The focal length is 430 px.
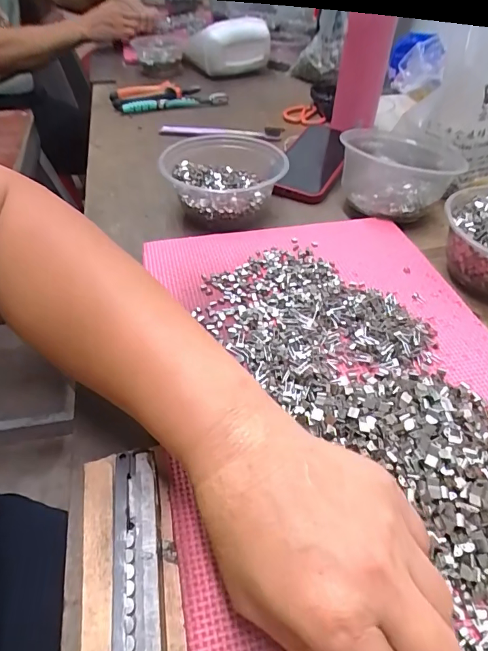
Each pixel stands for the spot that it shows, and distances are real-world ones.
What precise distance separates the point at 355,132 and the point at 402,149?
0.199 ft

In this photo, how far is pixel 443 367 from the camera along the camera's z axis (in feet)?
1.058

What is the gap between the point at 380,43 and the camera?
0.551 m

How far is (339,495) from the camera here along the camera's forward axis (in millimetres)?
176

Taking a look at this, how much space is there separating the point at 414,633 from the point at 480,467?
126 millimetres

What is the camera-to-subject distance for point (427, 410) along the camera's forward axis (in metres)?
0.265

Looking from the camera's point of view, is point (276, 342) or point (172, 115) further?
point (172, 115)

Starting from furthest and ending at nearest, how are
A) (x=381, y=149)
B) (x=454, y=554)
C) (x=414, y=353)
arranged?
(x=381, y=149), (x=414, y=353), (x=454, y=554)

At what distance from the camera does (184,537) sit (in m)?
0.234

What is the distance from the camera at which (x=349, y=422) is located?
0.265 m

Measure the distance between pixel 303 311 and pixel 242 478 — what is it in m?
0.195

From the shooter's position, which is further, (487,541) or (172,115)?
(172,115)

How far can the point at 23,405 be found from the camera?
1.197 m

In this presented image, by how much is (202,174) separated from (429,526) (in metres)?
0.385

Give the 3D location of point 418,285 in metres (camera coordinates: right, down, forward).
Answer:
(0.159, -0.037, 0.389)

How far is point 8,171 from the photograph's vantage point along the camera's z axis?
0.882ft

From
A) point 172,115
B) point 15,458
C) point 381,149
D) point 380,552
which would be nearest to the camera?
point 380,552

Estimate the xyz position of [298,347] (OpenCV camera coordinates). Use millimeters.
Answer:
(41, 17, 325)

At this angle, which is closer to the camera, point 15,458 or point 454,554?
point 454,554

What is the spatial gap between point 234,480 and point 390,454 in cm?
11.0

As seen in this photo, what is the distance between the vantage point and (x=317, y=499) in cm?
17.3

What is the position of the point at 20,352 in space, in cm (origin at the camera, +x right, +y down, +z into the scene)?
(-61.6, 7.4, 117.5)
